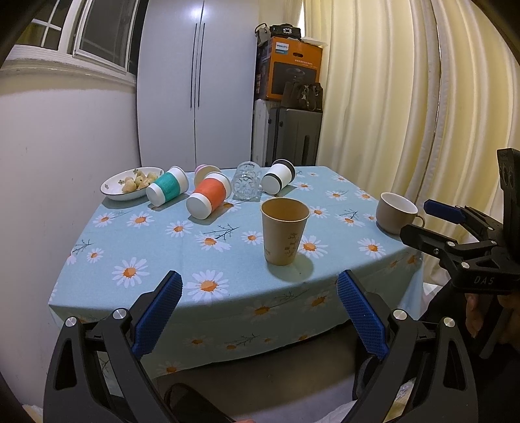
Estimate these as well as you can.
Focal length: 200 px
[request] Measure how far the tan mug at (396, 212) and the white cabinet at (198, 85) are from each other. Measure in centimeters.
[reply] 163.2cm
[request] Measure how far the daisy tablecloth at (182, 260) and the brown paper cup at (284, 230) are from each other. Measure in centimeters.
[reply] 16.7cm
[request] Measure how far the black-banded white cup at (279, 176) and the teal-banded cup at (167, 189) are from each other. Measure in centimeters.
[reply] 27.0cm
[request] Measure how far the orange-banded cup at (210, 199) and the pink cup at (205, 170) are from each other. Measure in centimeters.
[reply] 12.0cm
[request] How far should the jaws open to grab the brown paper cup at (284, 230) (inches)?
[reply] 2.3in
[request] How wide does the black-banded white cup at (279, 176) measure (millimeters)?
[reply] 66mm
